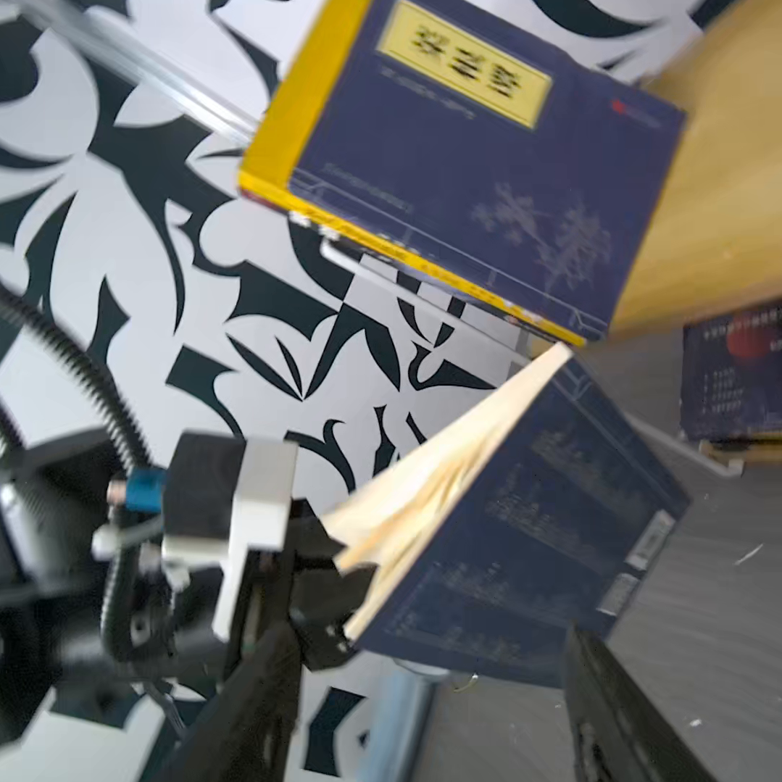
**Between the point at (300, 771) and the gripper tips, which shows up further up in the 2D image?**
In the 2D image, the gripper tips appear further up.

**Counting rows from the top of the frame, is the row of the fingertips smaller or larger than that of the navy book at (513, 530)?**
The row number is larger for the fingertips.

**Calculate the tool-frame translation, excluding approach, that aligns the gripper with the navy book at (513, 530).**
The alignment correction needed for the navy book at (513, 530) in the gripper frame is 0.027 m to the right and 0.041 m down.

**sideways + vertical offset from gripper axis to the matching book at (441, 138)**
About 0.000 m to the right and 0.077 m up.

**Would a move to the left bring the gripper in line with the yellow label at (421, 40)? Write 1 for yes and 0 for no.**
1

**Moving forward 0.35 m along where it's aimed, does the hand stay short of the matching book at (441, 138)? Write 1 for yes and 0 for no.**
0

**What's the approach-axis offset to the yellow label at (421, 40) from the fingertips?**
I'd say 0.243 m.

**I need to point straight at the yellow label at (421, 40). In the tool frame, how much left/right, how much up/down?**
To center the yellow label at (421, 40) on the tool axis, the gripper moves 0.010 m to the left and 0.120 m up.

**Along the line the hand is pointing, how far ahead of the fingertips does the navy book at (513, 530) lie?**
The navy book at (513, 530) is 0.074 m ahead.

